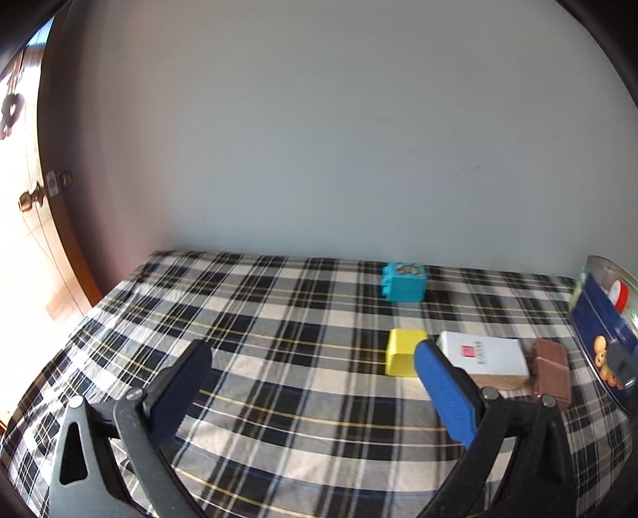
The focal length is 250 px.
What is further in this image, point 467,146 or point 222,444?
point 467,146

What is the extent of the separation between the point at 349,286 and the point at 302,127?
0.198 m

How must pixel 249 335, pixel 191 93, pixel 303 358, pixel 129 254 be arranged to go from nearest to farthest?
1. pixel 303 358
2. pixel 249 335
3. pixel 191 93
4. pixel 129 254

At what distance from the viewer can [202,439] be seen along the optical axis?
0.413ft

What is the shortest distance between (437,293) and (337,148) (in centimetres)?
20.3

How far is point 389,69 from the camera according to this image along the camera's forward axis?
0.196m

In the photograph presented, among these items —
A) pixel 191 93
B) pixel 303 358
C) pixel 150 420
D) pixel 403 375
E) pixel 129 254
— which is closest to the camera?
pixel 150 420

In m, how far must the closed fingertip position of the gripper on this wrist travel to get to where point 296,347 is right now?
0.075

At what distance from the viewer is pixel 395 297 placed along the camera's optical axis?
238 millimetres

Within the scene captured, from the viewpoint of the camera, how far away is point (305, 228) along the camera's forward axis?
0.321 meters

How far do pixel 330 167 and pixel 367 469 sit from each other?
0.977 ft

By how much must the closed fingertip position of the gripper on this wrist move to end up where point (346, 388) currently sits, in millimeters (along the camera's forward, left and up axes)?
(32, -25, -50)

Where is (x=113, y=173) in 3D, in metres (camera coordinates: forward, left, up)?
(0.340, 0.405, 0.200)

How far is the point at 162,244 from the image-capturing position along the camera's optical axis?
392 millimetres

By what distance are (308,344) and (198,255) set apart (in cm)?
24.5

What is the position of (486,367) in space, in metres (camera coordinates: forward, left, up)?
(0.132, -0.125, -0.069)

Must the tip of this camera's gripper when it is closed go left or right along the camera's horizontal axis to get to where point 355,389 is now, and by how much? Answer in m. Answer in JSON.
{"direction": "right", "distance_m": 0.032}

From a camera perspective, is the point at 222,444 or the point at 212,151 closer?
the point at 222,444

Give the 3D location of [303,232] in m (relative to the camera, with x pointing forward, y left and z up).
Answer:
(0.324, 0.012, 0.053)

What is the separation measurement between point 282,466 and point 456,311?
0.214 m

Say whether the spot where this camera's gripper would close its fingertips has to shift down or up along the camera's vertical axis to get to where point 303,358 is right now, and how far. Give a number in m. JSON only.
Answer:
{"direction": "down", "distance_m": 0.035}

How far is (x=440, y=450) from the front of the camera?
110mm

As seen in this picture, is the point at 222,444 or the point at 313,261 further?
the point at 313,261

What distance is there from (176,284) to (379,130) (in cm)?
31.9

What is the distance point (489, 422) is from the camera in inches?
1.88

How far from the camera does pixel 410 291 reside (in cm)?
23.1

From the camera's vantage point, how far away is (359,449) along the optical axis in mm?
121
